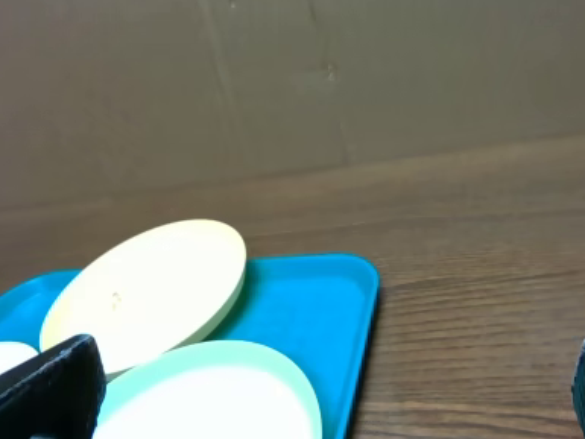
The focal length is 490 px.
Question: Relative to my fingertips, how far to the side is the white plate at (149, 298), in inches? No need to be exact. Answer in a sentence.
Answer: Taken left-right from the claw, the white plate at (149, 298) is located 7 in left.

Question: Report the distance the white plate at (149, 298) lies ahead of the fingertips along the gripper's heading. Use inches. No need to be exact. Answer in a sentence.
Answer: Looking down the gripper's axis, the fingertips are behind the white plate at (149, 298) by 12 in.

